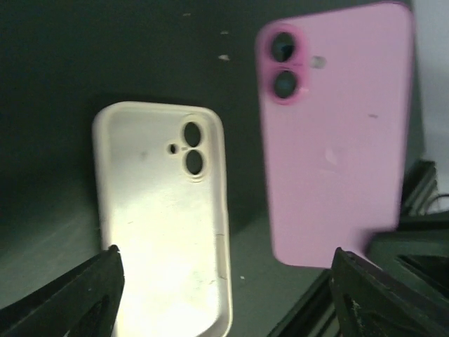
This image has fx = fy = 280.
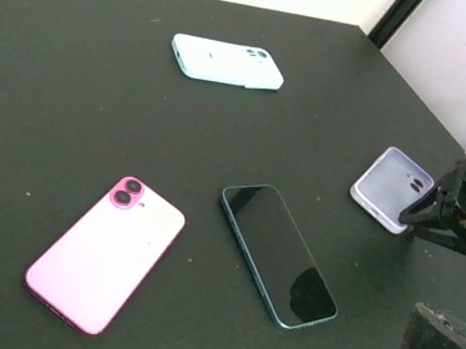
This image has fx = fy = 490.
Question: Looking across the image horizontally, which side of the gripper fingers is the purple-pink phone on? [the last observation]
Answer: Left.

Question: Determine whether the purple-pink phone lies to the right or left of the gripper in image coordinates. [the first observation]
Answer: Right.

